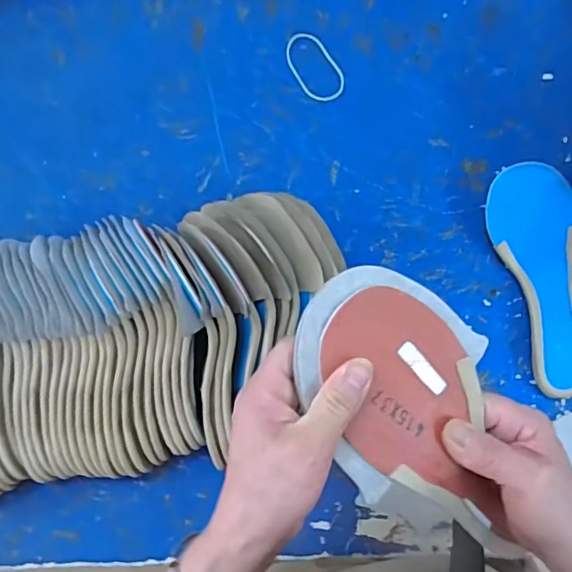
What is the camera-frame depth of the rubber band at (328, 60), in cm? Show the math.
Opposite edges: (290, 36), (336, 99)
True size parallel to the image plane ≈ 8.6 cm
Size in pixels = √((336 - 290)² + (99 - 36)²) = 78 px
Focal length ≈ 510 px
Depth = focal length · true size / size in pixels = 510 · 8.6 / 78 = 56.2 cm
